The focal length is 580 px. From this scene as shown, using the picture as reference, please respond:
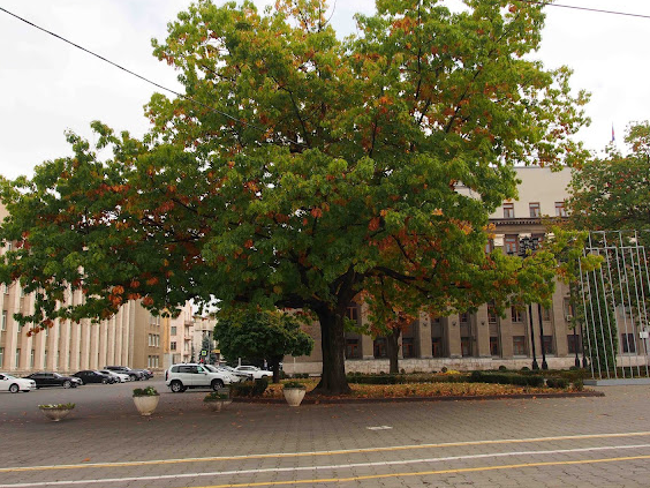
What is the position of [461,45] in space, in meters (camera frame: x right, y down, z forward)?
(3.57, -5.19, 15.41)

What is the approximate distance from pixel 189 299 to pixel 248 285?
7.10ft

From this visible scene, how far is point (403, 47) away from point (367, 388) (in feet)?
50.6

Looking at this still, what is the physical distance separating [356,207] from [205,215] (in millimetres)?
4839

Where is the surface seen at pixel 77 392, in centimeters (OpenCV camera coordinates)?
(-1593, 958, 3703)

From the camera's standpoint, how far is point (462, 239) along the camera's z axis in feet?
51.1

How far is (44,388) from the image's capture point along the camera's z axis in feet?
148

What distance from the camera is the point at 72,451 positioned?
11049 millimetres

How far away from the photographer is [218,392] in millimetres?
20508

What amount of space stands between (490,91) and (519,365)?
4808cm

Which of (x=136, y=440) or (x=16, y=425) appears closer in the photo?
(x=136, y=440)

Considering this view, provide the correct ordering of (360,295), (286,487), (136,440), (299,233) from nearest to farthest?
(286,487)
(136,440)
(299,233)
(360,295)

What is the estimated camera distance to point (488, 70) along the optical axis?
1616 centimetres

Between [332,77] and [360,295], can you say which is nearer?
[332,77]

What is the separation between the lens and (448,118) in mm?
18235

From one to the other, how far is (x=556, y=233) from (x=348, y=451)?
11667 mm

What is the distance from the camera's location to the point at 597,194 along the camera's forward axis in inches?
1479

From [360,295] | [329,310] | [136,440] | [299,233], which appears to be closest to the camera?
[136,440]

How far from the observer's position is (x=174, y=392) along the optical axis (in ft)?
112

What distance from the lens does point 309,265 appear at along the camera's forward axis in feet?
59.8

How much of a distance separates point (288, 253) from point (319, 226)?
159 centimetres

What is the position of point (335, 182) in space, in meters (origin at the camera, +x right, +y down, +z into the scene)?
(0.28, -1.57, 15.03)

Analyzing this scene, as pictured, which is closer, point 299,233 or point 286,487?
point 286,487
